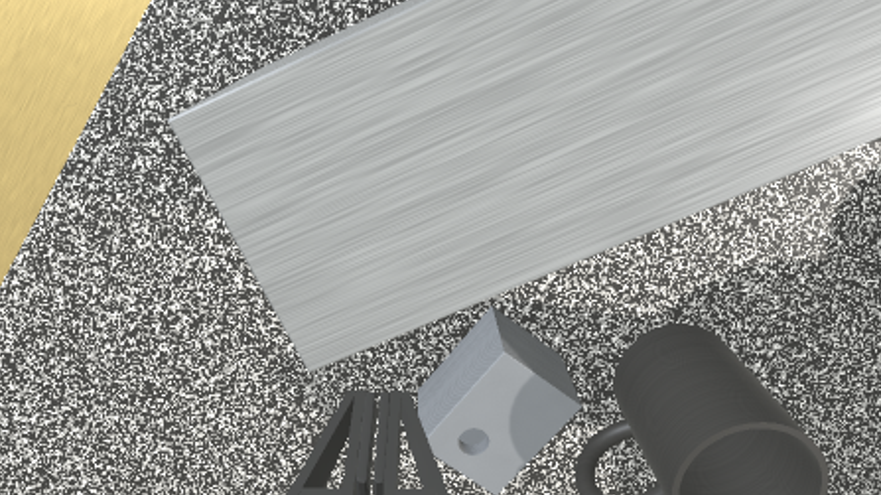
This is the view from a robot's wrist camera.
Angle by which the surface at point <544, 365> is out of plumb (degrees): 0 deg
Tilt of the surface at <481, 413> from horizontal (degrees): 0 deg
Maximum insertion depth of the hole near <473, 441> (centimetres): 0.8 cm
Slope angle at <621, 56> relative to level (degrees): 0 deg
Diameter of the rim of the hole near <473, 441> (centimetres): 1.5 cm
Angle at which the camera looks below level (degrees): 68 deg
